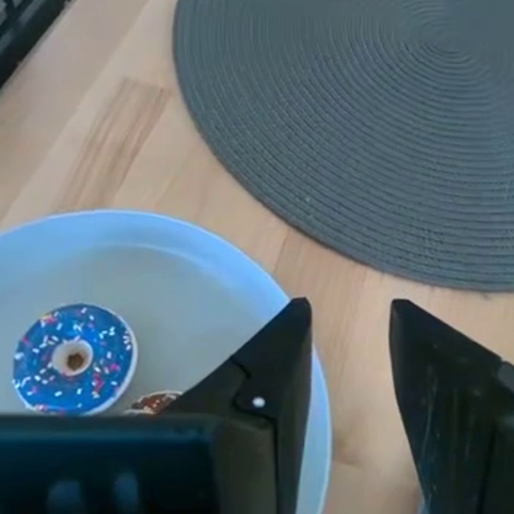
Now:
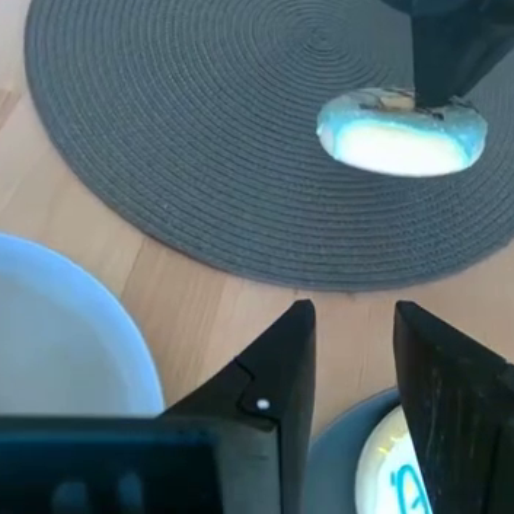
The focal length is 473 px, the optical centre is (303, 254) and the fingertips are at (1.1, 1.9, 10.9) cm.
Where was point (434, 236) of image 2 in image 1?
out of view
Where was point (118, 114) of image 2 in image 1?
[259, 110]
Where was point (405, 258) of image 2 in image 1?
out of view
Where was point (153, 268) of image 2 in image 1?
[298, 258]
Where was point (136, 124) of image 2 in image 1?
[275, 120]
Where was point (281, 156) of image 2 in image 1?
[414, 156]
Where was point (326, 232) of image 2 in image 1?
[460, 231]
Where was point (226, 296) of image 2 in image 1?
[367, 288]
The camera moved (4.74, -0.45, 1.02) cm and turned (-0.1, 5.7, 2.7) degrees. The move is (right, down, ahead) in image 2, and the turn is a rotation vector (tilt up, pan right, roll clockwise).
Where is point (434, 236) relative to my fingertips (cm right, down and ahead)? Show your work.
Match in image 1: out of view, so can't triangulate
Depth ~ 27.3 cm
Right of the camera = (x - centre x) * depth / focal length = (434 - 303) * 27.3 / 473 = 7.6 cm
Down from the camera = (y - centre y) * depth / focal length = (236 - 254) * 27.3 / 473 = -1.0 cm
From the fingertips = (right, down, depth) - fingertips = (7.6, -1.0, 27.3) - (1.1, 1.9, 10.9) = (6.5, -2.9, 16.4) cm
If I closed now, would that point be between the fingertips? no
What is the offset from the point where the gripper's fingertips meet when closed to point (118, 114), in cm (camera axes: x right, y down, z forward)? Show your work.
Match in image 1: (259, 110)
Lens distortion: small
Without the rotation = (259, 110) rotated by (0.1, -5.7, -2.7) degrees = (204, 110)
Parallax in x = 204 - 118 = 86 px
Pixels from centre = 204 - 303 = -99 px
Depth = (focal length * move right - pixels from centre * move ahead) / parallax = (473 * 4.74 - (-99) * 1.02) / 86 = (2242.02 - (-100.98)) / 86 = 2343 / 86 = 27.2 cm
Right of the camera = (x - centre x) * depth / focal length = (118 - 303) * 27.2 / 473 = -10.6 cm
Down from the camera = (y - centre y) * depth / focal length = (114 - 254) * 27.2 / 473 = -8.1 cm
From the fingertips = (right, down, depth) - fingertips = (-10.6, -8.1, 27.2) - (1.1, 1.9, 10.9) = (-11.7, -10.0, 16.3) cm
If I closed now, would that point be between the fingertips? no
